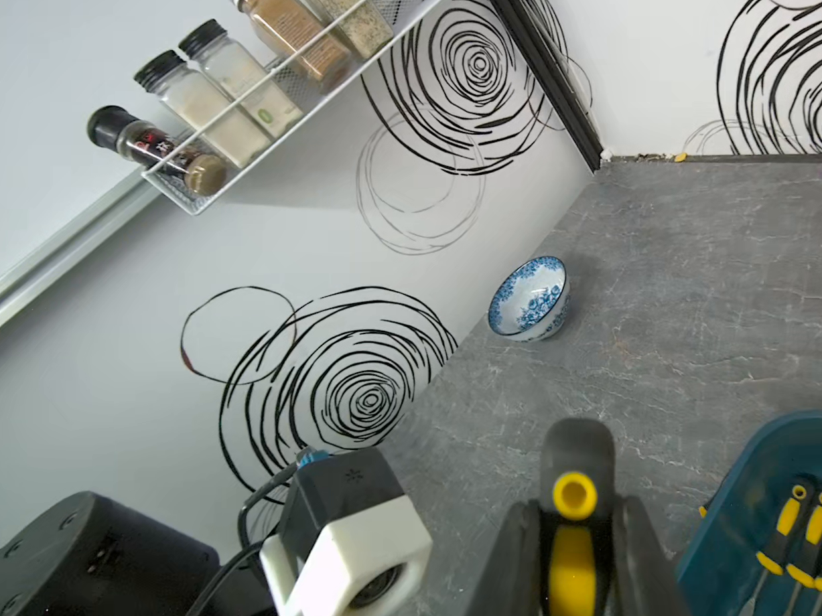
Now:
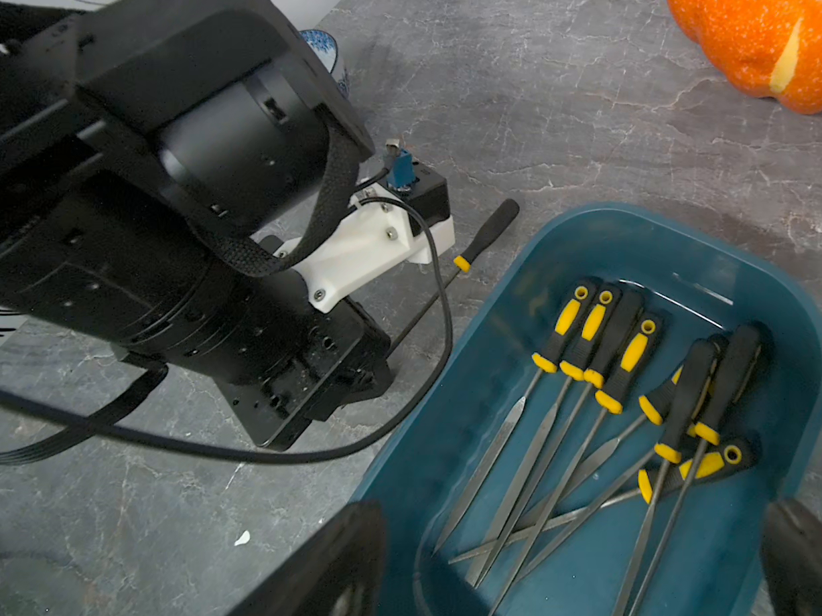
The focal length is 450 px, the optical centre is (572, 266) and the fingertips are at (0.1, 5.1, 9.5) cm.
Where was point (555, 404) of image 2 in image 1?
[787, 610]
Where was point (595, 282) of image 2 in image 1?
[811, 481]
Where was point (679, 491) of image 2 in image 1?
out of view
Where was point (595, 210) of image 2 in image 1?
[807, 417]
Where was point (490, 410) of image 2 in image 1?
[720, 607]
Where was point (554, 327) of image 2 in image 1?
[775, 526]
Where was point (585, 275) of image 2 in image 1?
[799, 472]
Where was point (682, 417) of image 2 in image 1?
out of view
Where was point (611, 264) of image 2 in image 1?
out of view
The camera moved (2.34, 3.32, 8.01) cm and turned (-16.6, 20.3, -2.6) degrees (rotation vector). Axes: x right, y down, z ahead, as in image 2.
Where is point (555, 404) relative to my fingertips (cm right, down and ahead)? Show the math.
Match in image 1: (787, 610)
Lens distortion: small, but non-square pixels can throw off triangulation
Estimated depth ≈ 27.2 cm
Right of the camera ≈ -1.0 cm
Down from the camera ≈ 7.8 cm
From the fingertips = (right, down, depth) − fingertips = (-1.0, 7.8, 27.2) − (0.1, 5.1, 9.5) = (-1.1, 2.7, 17.7) cm
Between the fingers? no
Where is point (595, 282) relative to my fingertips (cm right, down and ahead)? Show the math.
Match in image 1: (811, 481)
Lens distortion: small, but non-square pixels can throw off triangulation
Estimated depth ≈ 29.5 cm
Right of the camera = (x − centre x) × depth / focal length = (595 − 572) × 29.5 / 450 = 1.5 cm
Down from the camera = (y − centre y) × depth / focal length = (282 − 266) × 29.5 / 450 = 1.0 cm
From the fingertips = (right, down, depth) − fingertips = (1.5, 1.0, 29.5) − (0.1, 5.1, 9.5) = (1.4, -4.1, 20.0) cm
Between the fingers? no
